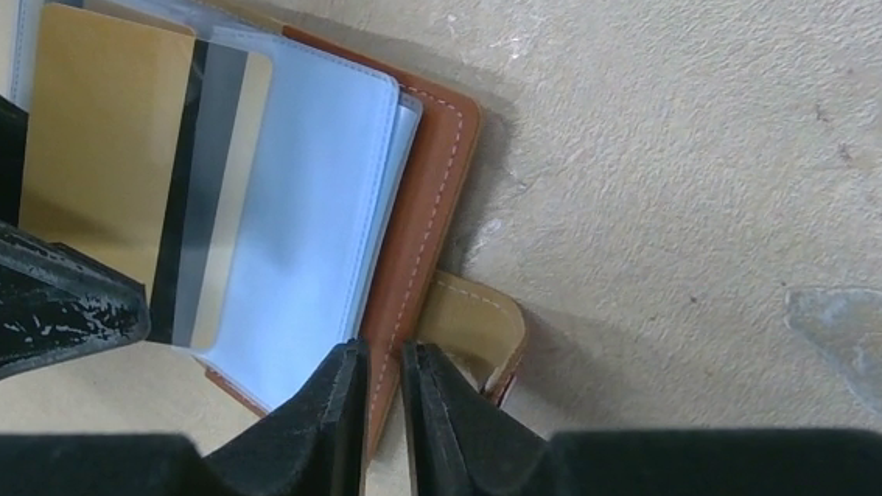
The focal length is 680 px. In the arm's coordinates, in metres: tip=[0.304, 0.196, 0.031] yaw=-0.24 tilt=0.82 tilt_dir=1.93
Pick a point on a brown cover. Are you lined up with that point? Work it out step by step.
Brown cover: at (450, 114)
Where the gripper would land if it went straight down: (408, 316)
Error right in the picture ≈ 0.009 m
Error up in the picture ≈ 0.047 m
Picture right, in the arm's axes = (cos(yaw), sin(yaw)) = (cos(-0.24), sin(-0.24)) = (0.971, -0.238)
Picture up, in the arm's axes = (-sin(yaw), cos(yaw)) = (0.238, 0.971)
Move = error right * picture right + error up * picture up = 0.009 * (0.971, -0.238) + 0.047 * (0.238, 0.971) = (0.020, 0.043) m
Target = tip + move = (0.304, 0.196) + (0.020, 0.043) = (0.324, 0.239) m
Distance to move = sqrt(0.020^2 + 0.043^2) = 0.047 m
Lined up (within 0.02 m)? 0.047 >= 0.02, so no
